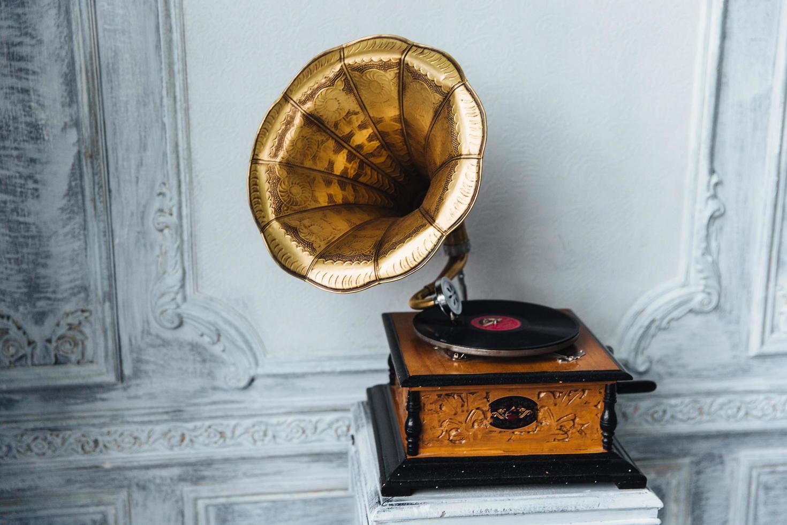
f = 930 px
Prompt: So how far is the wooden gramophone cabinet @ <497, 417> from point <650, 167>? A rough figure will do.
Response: 2 ft.

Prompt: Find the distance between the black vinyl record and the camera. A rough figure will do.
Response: 5 ft.

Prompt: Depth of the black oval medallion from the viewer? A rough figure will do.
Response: 4 ft.

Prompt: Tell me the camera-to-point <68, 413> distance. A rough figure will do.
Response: 6 ft.

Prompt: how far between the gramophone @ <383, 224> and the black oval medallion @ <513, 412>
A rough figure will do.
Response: 1 ft.

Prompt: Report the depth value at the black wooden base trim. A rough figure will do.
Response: 4 ft.

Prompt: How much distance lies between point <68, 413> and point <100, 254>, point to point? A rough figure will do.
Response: 1 ft.

